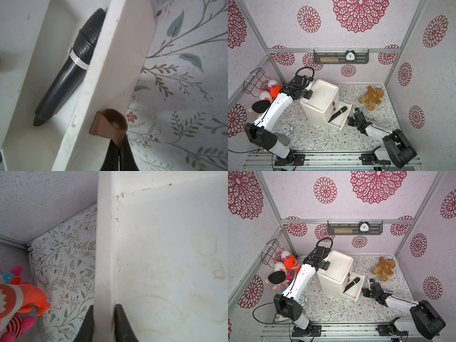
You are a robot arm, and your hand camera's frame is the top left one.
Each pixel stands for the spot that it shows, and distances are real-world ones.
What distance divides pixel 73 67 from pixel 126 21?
3.89 inches

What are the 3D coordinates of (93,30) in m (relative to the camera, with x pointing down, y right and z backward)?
(-0.063, -0.025, -0.118)

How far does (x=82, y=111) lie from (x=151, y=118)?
8.4cm

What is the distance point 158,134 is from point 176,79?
0.208ft

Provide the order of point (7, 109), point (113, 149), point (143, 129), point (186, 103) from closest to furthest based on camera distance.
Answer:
1. point (113, 149)
2. point (186, 103)
3. point (143, 129)
4. point (7, 109)

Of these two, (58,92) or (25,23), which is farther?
(58,92)

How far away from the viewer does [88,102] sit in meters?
0.072

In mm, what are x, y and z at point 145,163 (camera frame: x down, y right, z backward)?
(87, 39, -114)

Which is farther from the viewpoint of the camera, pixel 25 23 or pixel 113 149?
pixel 25 23

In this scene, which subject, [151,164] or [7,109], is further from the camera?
[7,109]

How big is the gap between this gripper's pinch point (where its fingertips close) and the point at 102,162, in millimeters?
53

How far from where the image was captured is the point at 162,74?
0.379ft

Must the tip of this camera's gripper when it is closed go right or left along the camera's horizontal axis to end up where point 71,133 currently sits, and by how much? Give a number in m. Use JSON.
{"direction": "left", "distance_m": 0.039}

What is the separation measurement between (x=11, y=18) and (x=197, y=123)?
230mm

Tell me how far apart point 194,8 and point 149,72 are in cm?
8.5

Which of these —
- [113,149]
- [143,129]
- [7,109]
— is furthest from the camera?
[7,109]

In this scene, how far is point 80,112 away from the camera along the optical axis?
75 millimetres

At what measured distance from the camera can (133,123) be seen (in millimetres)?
128

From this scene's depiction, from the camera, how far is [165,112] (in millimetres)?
109

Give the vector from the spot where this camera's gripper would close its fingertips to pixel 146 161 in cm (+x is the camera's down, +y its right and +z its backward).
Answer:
(3.6, 3.3, -1.9)

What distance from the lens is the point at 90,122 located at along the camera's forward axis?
80 mm

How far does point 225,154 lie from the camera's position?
0.081 metres

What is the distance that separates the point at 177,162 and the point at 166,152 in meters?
0.013

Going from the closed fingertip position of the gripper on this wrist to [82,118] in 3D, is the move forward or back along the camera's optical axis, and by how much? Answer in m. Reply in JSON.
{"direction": "back", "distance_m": 0.022}

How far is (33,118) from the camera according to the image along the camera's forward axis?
7.86 inches

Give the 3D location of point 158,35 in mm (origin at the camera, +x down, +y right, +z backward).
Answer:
(-62, 60, -124)

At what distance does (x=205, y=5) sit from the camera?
10.0 centimetres
